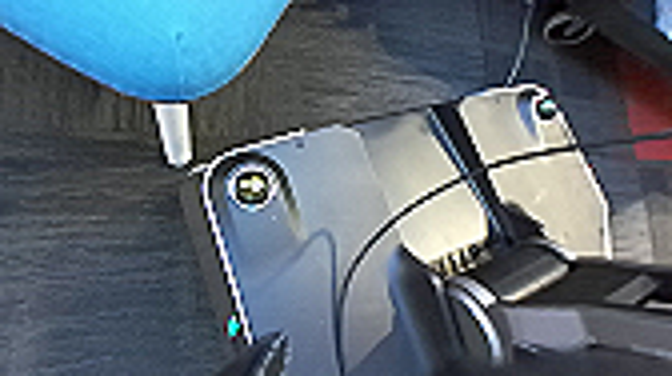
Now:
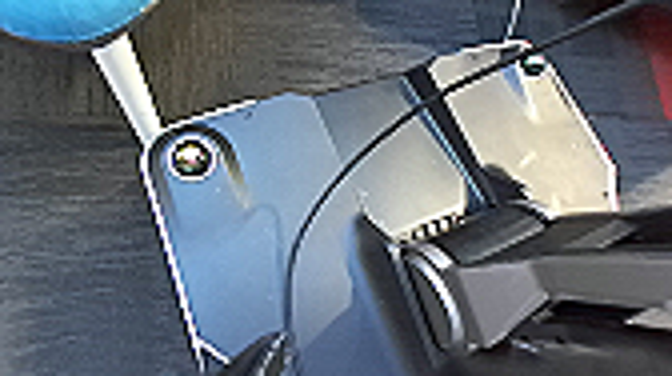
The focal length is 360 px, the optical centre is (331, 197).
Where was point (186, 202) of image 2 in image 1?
[246, 229]
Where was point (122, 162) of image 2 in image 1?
[148, 179]
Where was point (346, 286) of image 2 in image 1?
[387, 312]
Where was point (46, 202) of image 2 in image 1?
[68, 219]
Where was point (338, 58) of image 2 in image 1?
[358, 85]
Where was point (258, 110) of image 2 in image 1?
[309, 139]
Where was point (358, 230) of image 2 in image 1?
[400, 260]
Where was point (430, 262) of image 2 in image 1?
[474, 297]
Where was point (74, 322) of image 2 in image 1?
[97, 341]
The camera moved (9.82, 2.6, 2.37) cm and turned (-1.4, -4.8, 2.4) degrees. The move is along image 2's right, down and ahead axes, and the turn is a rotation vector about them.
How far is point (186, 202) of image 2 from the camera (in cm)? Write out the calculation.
In image 1: (246, 229)
Lens distortion: small
With the camera's turn undone = (246, 229) rotated by (1.4, 4.8, -2.4) degrees = (279, 223)
Disparity in x = 279 - 186 = 93 px
Pixels from centre = 279 - 331 = -52 px
Depth = (focal length · move right - pixels from centre · move ahead) / disparity = (360 · 9.82 - (-52) · 2.37) / 93 = (3535.2 - (-123.24)) / 93 = 3658.44 / 93 = 39.3 cm
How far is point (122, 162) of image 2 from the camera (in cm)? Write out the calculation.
In image 1: (148, 179)
Lens distortion: small
With the camera's turn undone = (148, 179) rotated by (1.4, 4.8, -2.4) degrees = (184, 178)
Disparity in x = 184 - 122 = 62 px
Pixels from centre = 184 - 331 = -147 px
Depth = (focal length · move right - pixels from centre · move ahead) / disparity = (360 · 9.82 - (-147) · 2.37) / 62 = (3535.2 - (-348.39)) / 62 = 3883.59 / 62 = 62.6 cm
